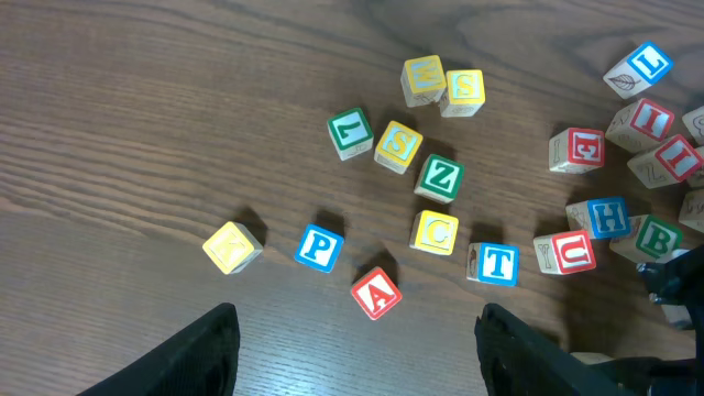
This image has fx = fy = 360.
Q: please estimate depth for the yellow cube at pixel (399, 143)
In centimeters, please. Format: JSON
A: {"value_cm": 29.1}
Q: Quick check: width of the yellow block at pixel (465, 80) (centimeters)? Format: JSON
A: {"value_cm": 2.9}
Q: From where this photo was taken, how far away is the green cube at pixel (438, 183) (centimeters)? Format: JSON
A: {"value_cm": 28.6}
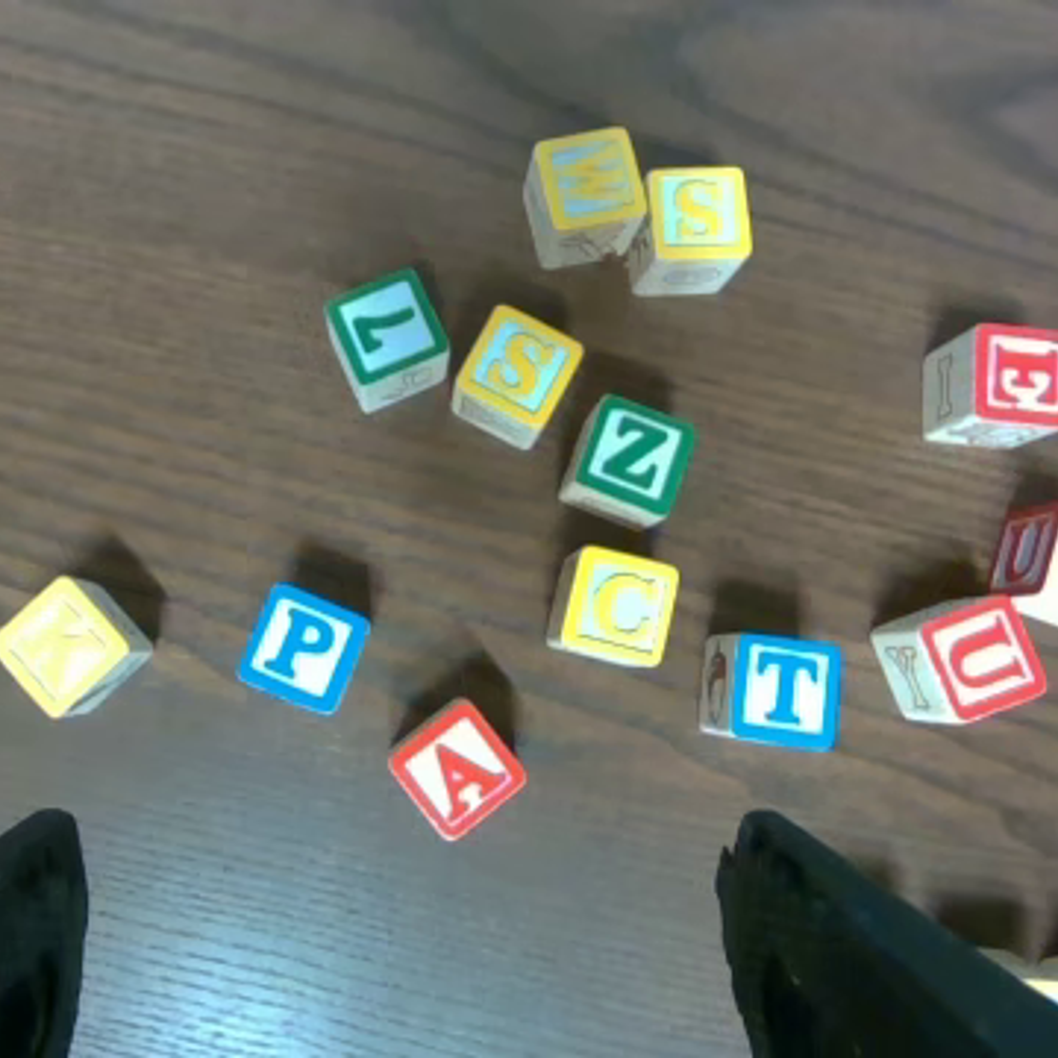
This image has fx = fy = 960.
Q: please estimate depth for the yellow block at pixel (586, 163)
In centimeters, please. Format: JSON
A: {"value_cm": 29.7}
Q: Quick check: width of the yellow cube at pixel (612, 612) (centimeters)? Format: JSON
A: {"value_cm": 3.3}
Q: From where this photo was taken, how far away is the yellow cube at pixel (612, 612) (centimeters)? Format: JSON
A: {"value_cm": 27.7}
